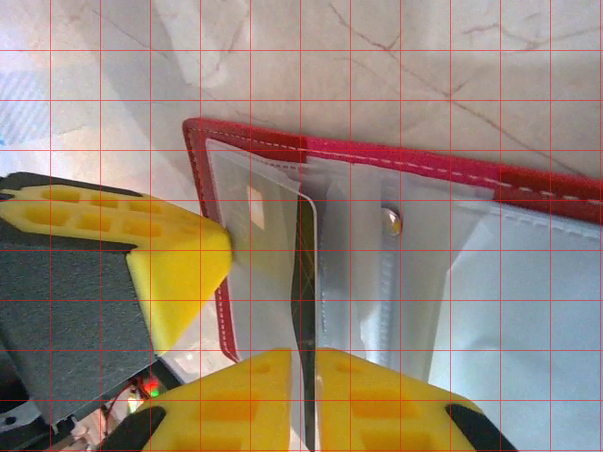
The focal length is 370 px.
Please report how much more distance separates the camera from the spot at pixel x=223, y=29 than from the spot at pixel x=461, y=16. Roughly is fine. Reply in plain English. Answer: The distance from the camera to the spot at pixel x=223, y=29 minus the distance to the spot at pixel x=461, y=16 comes out to 4 cm.
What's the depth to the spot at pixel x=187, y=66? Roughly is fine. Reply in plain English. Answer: From where the picture was taken, the spot at pixel x=187, y=66 is about 12 cm away.
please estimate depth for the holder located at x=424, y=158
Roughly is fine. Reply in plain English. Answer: The scene depth at the holder located at x=424, y=158 is 7 cm.
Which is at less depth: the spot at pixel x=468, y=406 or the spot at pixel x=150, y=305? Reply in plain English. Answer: Out of the spot at pixel x=468, y=406 and the spot at pixel x=150, y=305, closest to the camera is the spot at pixel x=468, y=406.
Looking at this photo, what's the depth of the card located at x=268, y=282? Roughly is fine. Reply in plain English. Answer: The estimated depth of the card located at x=268, y=282 from the camera is 12 cm.
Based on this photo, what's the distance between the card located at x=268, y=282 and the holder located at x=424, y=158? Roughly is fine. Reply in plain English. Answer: The holder located at x=424, y=158 lies at a distance from the card located at x=268, y=282 of about 7 cm.
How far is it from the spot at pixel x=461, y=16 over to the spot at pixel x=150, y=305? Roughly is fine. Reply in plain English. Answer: The spot at pixel x=461, y=16 and the spot at pixel x=150, y=305 are 9 cm apart.
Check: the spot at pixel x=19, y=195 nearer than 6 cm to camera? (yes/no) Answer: no
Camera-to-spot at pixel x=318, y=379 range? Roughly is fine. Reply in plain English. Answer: Judging by eye, the spot at pixel x=318, y=379 is 8 cm from the camera.
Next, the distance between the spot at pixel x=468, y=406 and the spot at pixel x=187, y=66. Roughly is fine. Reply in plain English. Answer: Measured point to point, the spot at pixel x=468, y=406 and the spot at pixel x=187, y=66 are 12 cm apart.
